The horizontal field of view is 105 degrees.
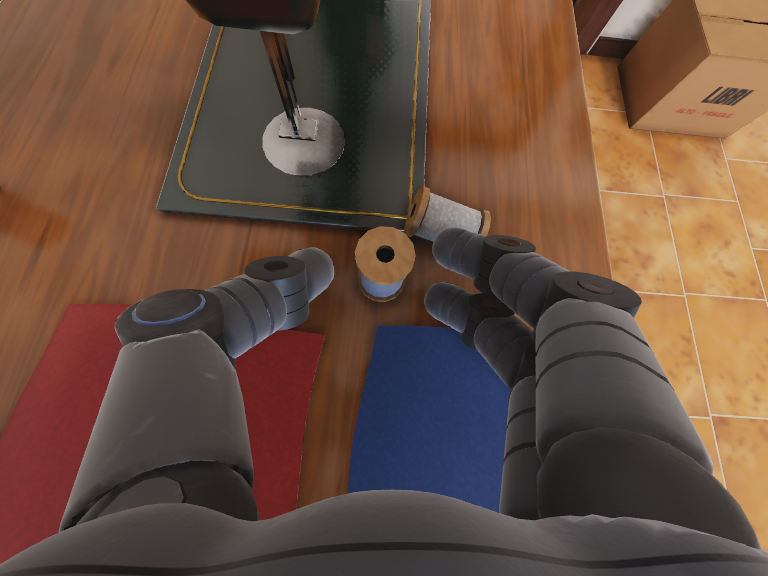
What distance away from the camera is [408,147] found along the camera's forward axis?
220 mm

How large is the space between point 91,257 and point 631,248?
4.641 ft

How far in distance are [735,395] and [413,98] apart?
142.3 cm

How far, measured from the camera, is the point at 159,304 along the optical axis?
0.084 m

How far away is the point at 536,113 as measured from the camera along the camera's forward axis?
24.3cm

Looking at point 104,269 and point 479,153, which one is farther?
point 479,153

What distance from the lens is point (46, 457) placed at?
0.522ft

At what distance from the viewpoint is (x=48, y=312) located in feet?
0.591

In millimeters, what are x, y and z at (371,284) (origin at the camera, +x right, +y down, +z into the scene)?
(-7, -2, 168)

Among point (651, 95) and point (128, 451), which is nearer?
point (128, 451)

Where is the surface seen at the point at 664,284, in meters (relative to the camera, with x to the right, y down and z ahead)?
(0.997, -0.012, 1.047)

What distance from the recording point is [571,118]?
0.244 meters

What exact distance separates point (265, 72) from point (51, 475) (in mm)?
291

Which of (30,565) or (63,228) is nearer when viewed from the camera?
(30,565)

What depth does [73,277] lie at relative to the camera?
0.186 meters

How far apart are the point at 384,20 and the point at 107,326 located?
31.2cm

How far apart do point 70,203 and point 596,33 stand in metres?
1.825

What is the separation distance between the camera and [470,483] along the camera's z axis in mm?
168

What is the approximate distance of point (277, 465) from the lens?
16.4 centimetres

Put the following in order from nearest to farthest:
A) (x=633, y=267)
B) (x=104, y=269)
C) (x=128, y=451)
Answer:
(x=128, y=451)
(x=104, y=269)
(x=633, y=267)

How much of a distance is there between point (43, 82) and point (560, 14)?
43.9 cm

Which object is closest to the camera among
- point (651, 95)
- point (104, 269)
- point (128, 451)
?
point (128, 451)

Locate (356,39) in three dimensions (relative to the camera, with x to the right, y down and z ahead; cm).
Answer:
(-2.3, -20.7, 24.5)
